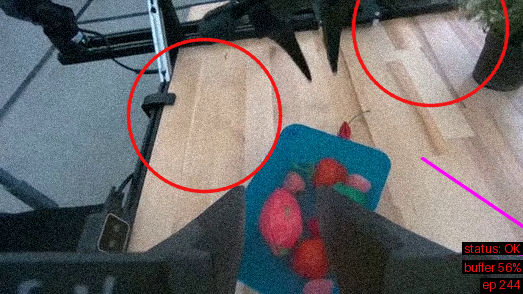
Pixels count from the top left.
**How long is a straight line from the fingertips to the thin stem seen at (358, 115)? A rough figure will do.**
334 mm

